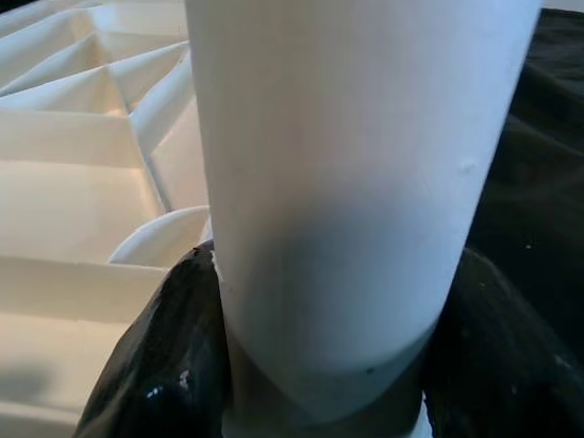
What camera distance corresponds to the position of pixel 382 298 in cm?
5.4

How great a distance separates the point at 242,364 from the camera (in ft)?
0.216

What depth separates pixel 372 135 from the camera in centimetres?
4.7

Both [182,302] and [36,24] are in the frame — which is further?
[36,24]

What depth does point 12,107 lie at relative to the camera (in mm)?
211

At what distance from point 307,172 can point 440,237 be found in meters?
0.019

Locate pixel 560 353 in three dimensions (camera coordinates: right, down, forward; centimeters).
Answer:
(3.6, 1.8, 5.9)

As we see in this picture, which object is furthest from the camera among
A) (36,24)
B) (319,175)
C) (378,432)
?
(36,24)

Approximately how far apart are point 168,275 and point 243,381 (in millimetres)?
21

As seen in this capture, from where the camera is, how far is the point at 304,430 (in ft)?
0.219

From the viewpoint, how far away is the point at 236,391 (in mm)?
70

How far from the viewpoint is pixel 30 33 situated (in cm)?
31.4

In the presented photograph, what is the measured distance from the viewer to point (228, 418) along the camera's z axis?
0.073m

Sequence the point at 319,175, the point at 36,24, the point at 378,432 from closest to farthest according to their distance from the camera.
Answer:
the point at 319,175
the point at 378,432
the point at 36,24

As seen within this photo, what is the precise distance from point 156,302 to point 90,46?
26.1 cm

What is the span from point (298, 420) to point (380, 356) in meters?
0.018

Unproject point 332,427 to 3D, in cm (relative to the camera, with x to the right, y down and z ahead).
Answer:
(0.6, 3.2, 6.6)

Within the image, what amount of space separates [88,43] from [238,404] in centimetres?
27.5

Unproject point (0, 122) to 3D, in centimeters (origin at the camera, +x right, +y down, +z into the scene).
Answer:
(-14.7, -4.8, 20.8)

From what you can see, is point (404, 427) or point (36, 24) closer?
point (404, 427)

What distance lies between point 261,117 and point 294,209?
0.037ft

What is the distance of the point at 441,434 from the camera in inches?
2.63

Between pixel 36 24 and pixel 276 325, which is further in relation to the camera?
pixel 36 24
